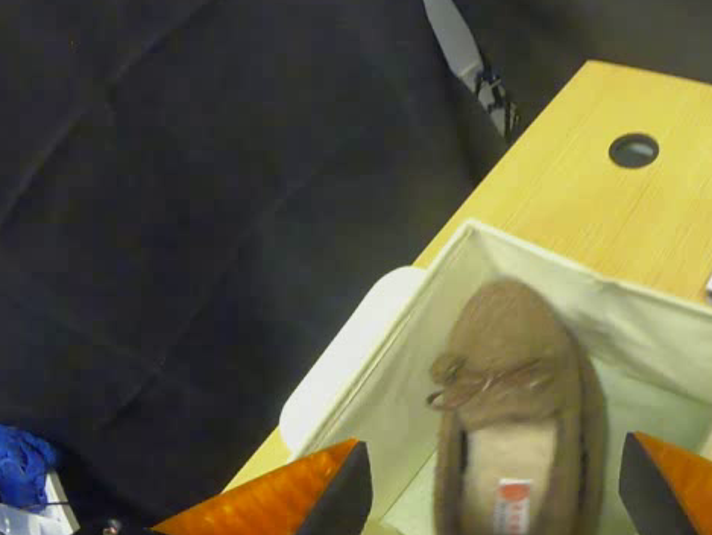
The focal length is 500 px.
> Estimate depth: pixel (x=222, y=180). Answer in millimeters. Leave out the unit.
799
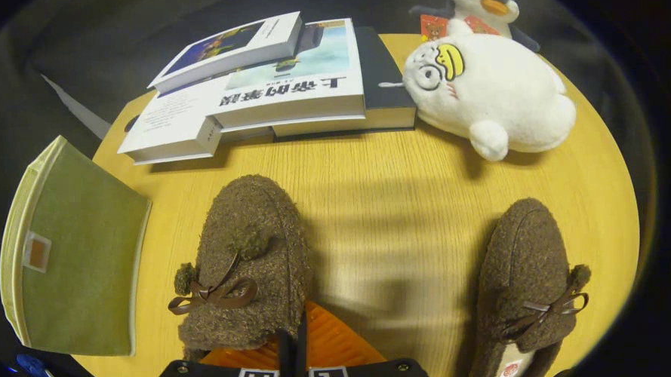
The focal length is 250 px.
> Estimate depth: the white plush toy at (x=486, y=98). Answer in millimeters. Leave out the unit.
172
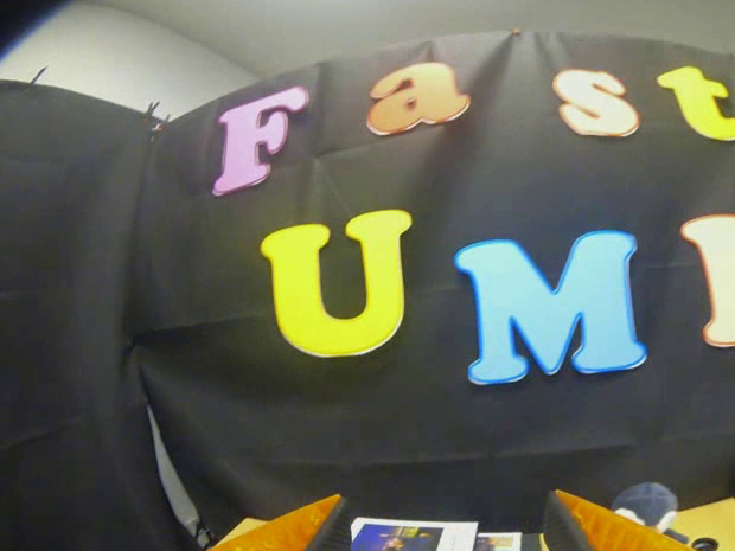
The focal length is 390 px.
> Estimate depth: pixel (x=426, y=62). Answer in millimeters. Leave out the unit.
867
